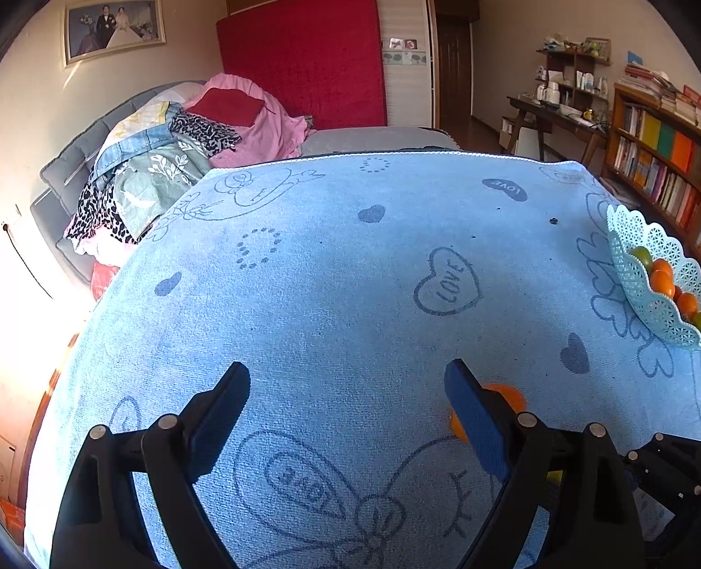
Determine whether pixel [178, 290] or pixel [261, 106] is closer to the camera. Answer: Pixel [178, 290]
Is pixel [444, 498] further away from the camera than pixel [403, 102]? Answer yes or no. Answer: No
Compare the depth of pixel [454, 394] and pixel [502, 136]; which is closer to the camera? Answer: Pixel [454, 394]
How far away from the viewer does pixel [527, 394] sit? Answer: About 5.8 inches
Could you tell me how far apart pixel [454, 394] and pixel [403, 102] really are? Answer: About 133.2 inches
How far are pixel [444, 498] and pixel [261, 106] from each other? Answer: About 78.4 inches
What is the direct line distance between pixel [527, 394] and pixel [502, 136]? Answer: About 126.1 inches
